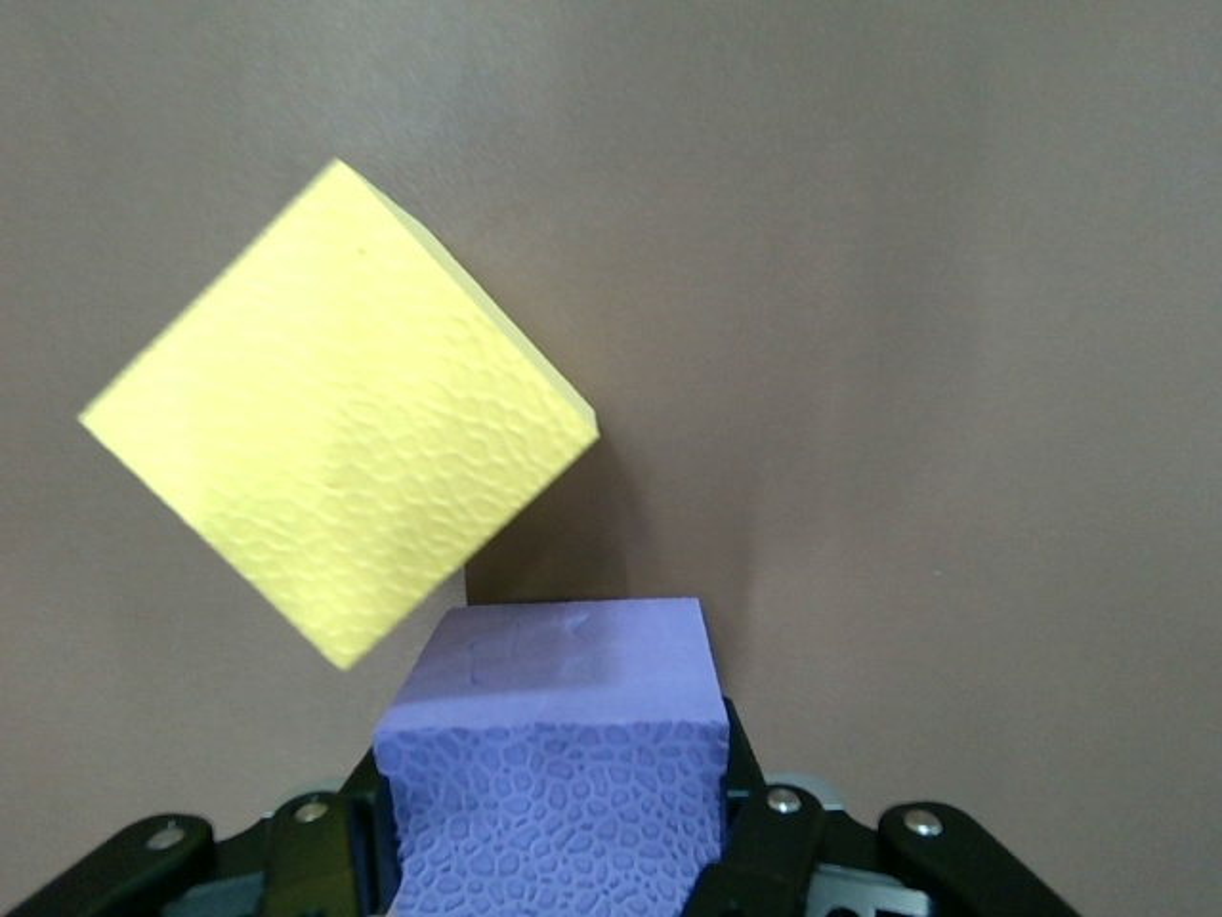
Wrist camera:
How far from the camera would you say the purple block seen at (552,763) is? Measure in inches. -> 4.8 in
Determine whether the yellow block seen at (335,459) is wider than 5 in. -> no
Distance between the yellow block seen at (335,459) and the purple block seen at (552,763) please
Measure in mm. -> 61 mm
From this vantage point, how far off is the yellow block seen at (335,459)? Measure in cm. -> 12.1 cm
